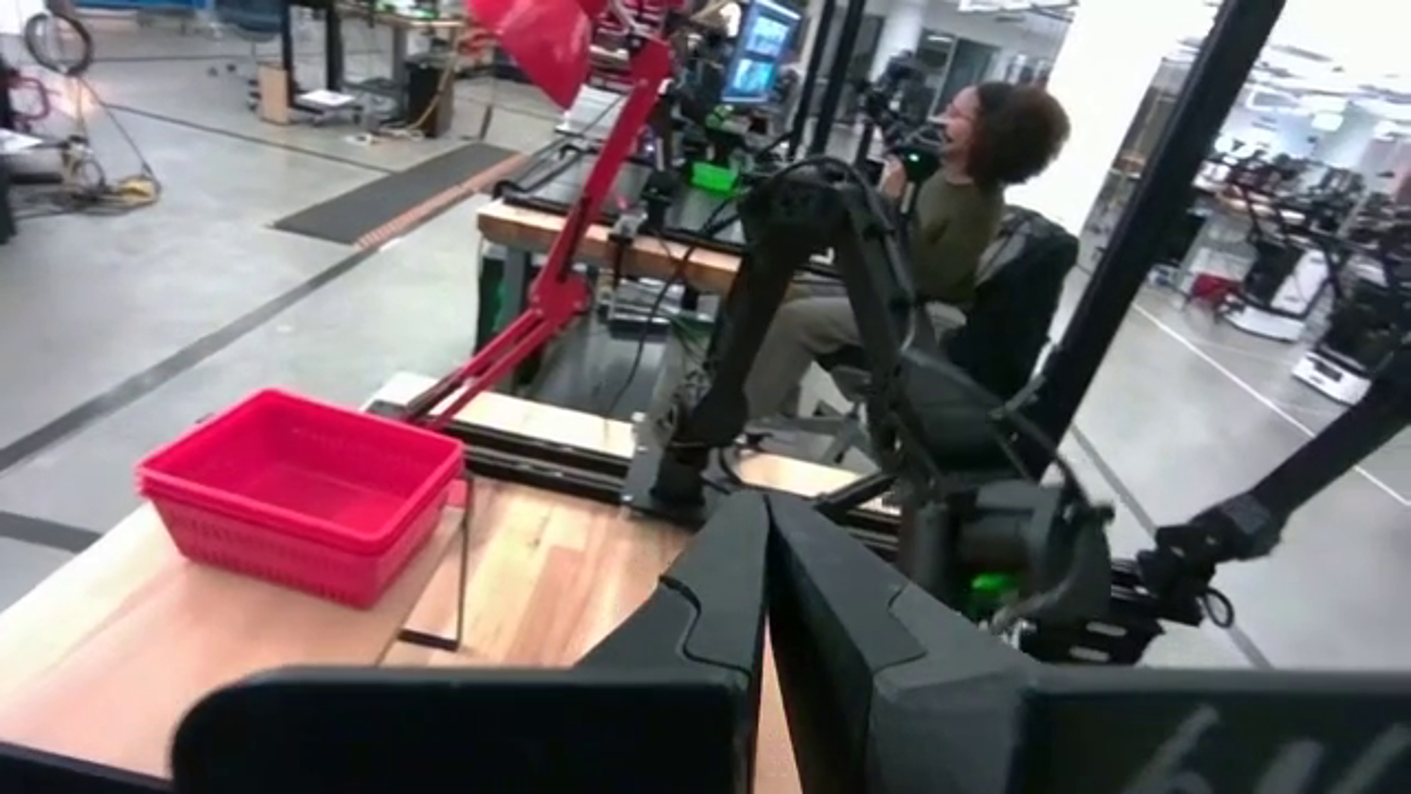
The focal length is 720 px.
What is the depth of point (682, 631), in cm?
6.3
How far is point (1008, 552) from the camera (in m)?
0.453
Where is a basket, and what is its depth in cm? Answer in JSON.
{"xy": [356, 484], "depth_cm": 51.4}
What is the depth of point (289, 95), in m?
5.170
